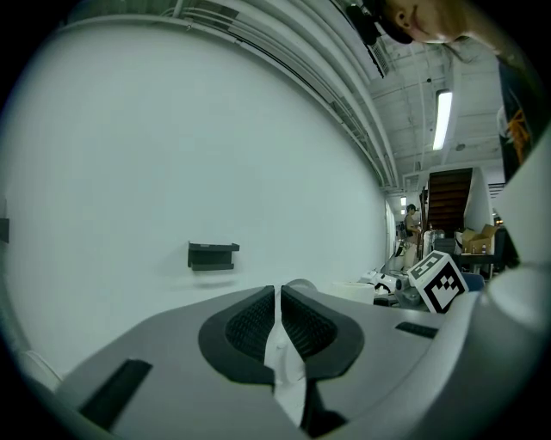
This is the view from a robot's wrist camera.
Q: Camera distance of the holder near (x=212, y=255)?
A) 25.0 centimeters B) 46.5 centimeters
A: B
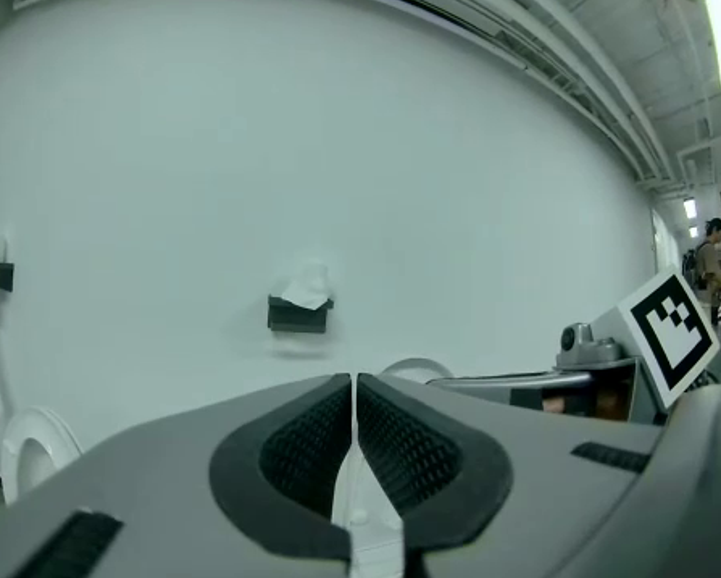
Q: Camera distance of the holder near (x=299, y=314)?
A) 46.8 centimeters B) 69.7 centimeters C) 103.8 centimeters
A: B
